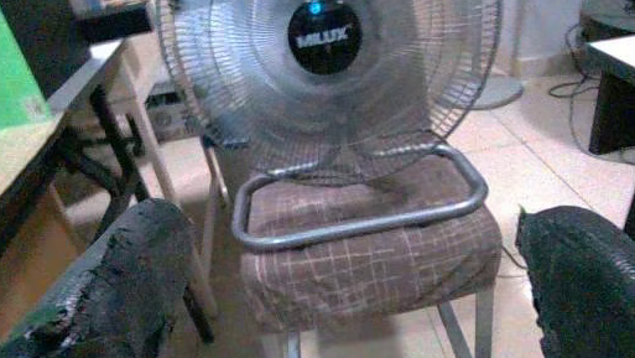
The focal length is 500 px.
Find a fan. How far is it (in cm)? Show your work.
Position in the image: (329, 22)
Endpoints: (161, 40), (496, 40)
Size in pixels = 496 − 161 = 335 px
Actual size ≈ 44.0 cm
Depth = focal length × actual size / size in pixels = 500 × 44.0 / 335 = 65.7 cm
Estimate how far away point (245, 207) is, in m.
0.83
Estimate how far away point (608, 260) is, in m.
0.07
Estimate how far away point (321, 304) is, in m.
0.73
